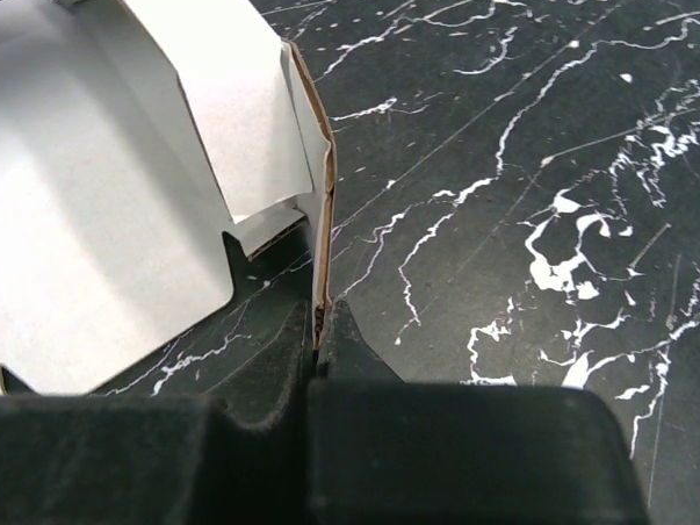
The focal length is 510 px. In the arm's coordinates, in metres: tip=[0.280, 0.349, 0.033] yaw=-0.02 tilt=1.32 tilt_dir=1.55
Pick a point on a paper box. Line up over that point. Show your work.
Paper box: at (29, 201)
Where the gripper would land: (321, 327)
Gap right in the image: about -0.103 m
Gap up in the image: about 0.043 m
Image right, in the arm's axes = (cos(yaw), sin(yaw)) = (cos(-0.02), sin(-0.02)) = (1.000, -0.020)
Image up, in the arm's axes = (-sin(yaw), cos(yaw)) = (0.020, 1.000)
Move = gap right * image right + gap up * image up = -0.103 * (1.000, -0.020) + 0.043 * (0.020, 1.000) = (-0.102, 0.045) m
Target = tip + move = (0.280, 0.349) + (-0.102, 0.045) = (0.178, 0.394) m
Distance to move = sqrt((-0.102)^2 + 0.045^2) = 0.111 m
Lined up before the move (within 0.02 m)? 0.111 >= 0.02, so no
